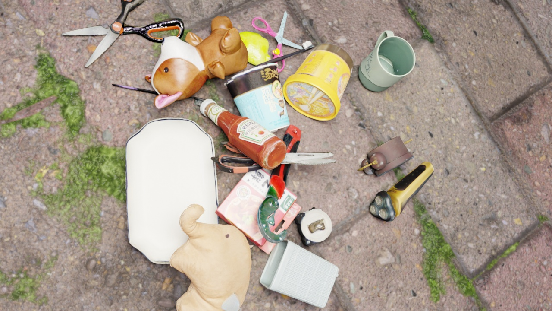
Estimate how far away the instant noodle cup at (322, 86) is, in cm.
78.8
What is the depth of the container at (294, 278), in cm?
72.6
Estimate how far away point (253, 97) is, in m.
0.709
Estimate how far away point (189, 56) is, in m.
0.665
